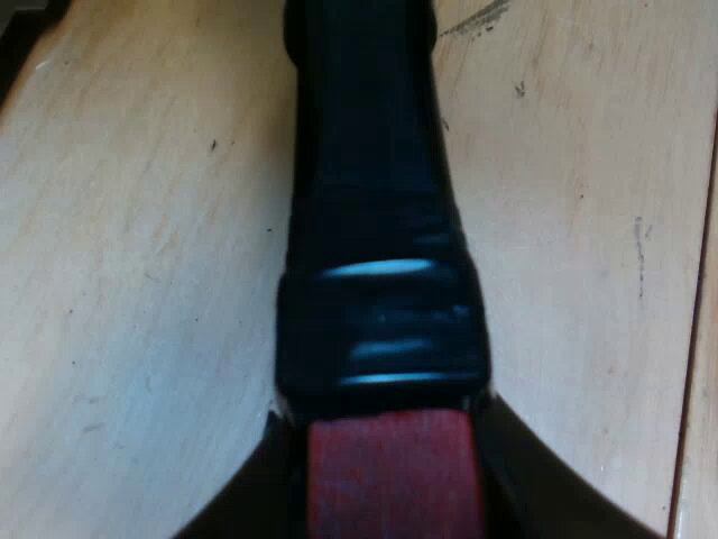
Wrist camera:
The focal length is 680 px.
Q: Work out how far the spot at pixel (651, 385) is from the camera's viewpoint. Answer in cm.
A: Somewhere near 21.4 centimeters.
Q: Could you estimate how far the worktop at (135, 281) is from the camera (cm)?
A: It's roughly 22.7 centimeters from the lens.
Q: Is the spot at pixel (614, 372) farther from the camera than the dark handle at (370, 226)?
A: Yes.
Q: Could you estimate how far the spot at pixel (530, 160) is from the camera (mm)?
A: That's 243 millimeters.
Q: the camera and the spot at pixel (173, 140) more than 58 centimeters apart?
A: No.
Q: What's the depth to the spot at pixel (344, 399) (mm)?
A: I'd estimate 82 millimeters.
